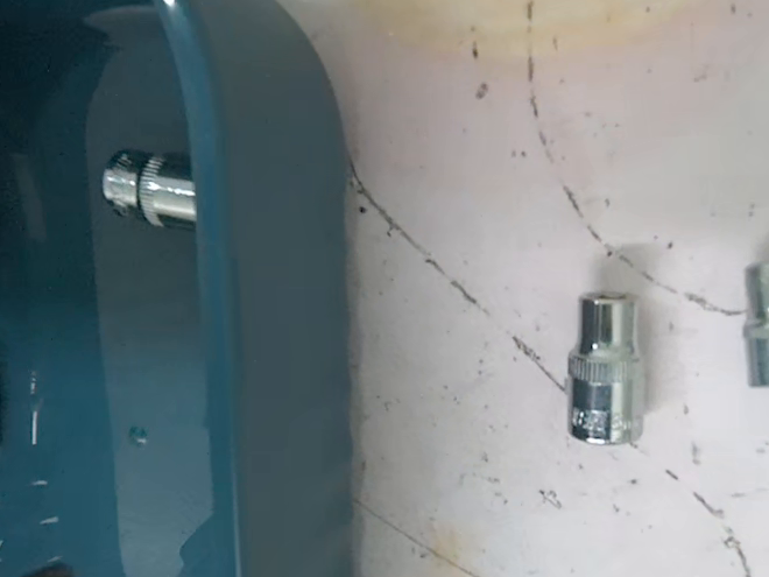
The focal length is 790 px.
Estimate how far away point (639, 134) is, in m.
0.167
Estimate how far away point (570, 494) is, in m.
0.188
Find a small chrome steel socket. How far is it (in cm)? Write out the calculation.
Position in the image: (601, 367)
Endpoints: (605, 293), (605, 443)
Size in pixels = 443 - 293 = 150 px
True size ≈ 3.0 cm
Depth = focal length * true size / size in pixels = 790 * 3.0 / 150 = 15.8 cm
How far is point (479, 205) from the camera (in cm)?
18.2
